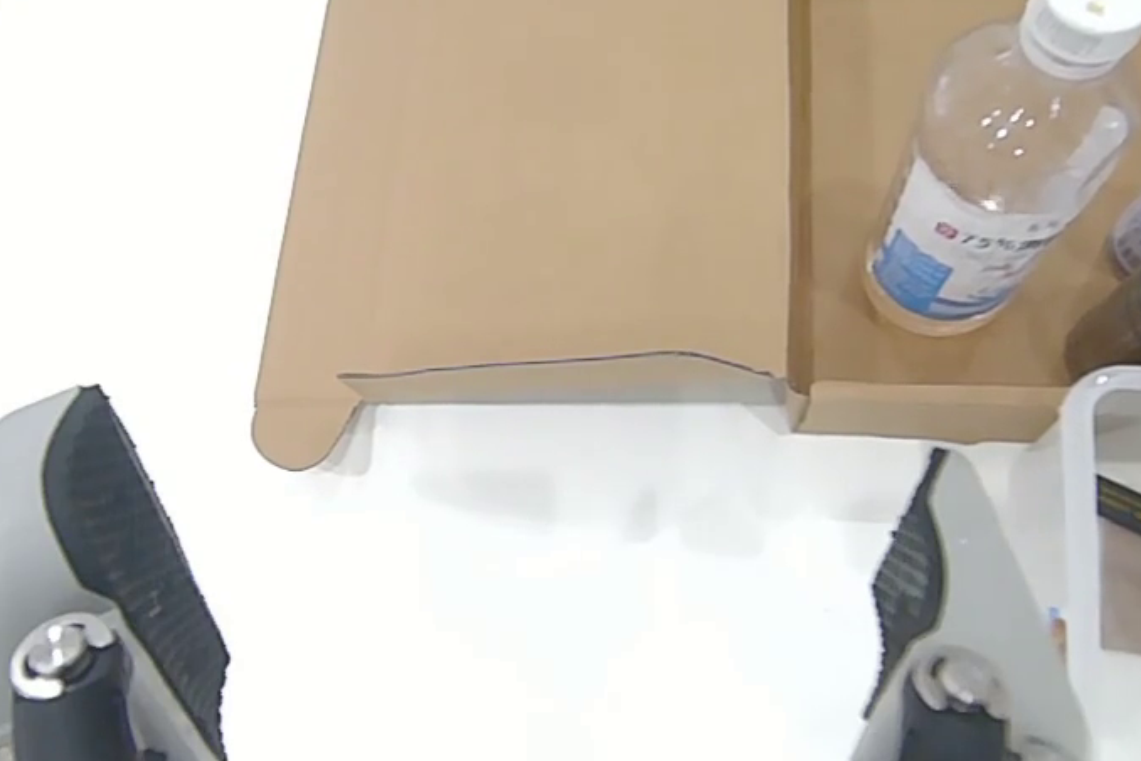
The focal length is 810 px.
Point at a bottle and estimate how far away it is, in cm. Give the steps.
Position in the image: (1030, 110)
Endpoints: (926, 99), (1105, 176)
Span in the image = √((1105 − 926)² + (176 − 99)²) = 195 px
True span ≈ 6.1 cm
Distance = focal length × true span / span in the image = 810 × 6.1 / 195 = 25.3 cm
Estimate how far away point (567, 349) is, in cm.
36.0
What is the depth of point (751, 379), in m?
0.315
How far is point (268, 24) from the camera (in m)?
0.492
